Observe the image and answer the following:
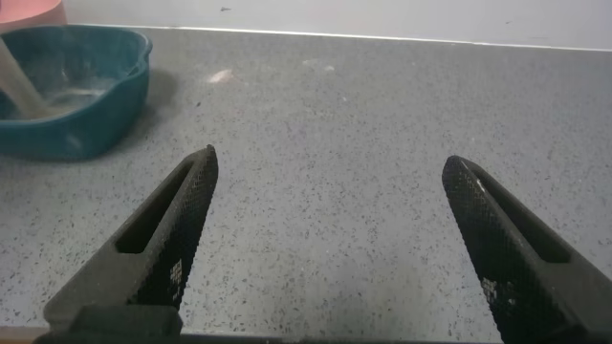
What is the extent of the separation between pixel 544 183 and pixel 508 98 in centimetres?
18.3

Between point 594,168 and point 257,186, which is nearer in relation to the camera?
point 257,186

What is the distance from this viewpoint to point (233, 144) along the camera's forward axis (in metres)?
0.379

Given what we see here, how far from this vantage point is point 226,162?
1.171 ft

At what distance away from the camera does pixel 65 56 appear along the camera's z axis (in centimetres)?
42.5

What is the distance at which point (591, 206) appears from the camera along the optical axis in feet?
1.073

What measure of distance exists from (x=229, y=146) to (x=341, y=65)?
0.269 m

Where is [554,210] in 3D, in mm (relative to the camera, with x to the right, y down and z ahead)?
(262, 37, 321)

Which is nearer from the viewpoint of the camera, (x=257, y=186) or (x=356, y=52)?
(x=257, y=186)

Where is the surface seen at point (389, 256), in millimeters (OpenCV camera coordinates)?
(77, 73, 279)

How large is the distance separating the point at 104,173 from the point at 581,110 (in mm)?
651

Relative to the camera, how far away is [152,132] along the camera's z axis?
0.392 metres

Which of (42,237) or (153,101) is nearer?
(42,237)

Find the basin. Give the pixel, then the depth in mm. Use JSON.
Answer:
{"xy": [96, 114], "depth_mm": 311}

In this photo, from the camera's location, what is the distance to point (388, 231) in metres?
0.298

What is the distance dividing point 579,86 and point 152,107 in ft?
2.205

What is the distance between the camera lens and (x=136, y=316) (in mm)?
58

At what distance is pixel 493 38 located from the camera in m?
0.598
